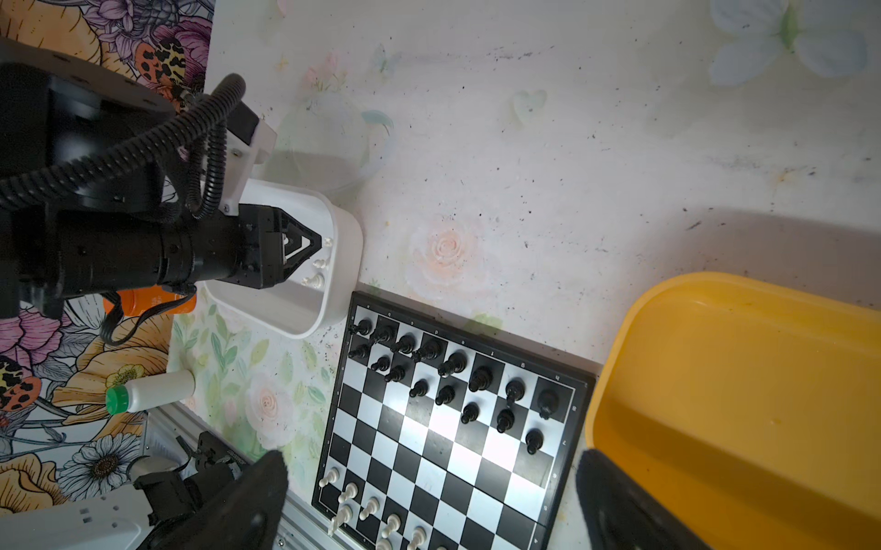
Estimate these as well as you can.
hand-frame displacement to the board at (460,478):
32 millimetres right; 225 millimetres down; 146 millimetres forward
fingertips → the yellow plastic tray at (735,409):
282 millimetres
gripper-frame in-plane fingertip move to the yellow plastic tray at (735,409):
240 millimetres right; 98 millimetres down
